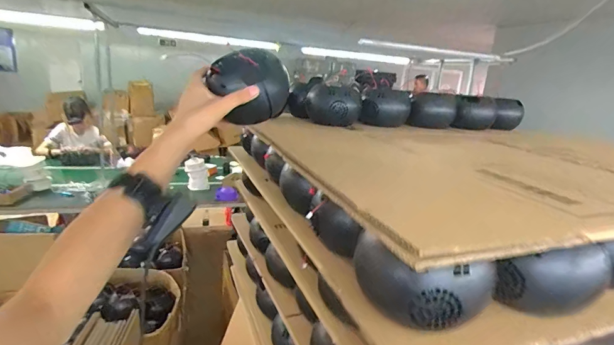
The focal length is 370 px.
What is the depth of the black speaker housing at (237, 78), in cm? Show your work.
Edges: (204, 84), (290, 84)
Actual span: about 13.6 cm
Apparent span = 290 - 204 = 86 px
Distance = focal length * actual span / apparent span = 370 * 13.6 / 86 = 58.5 cm
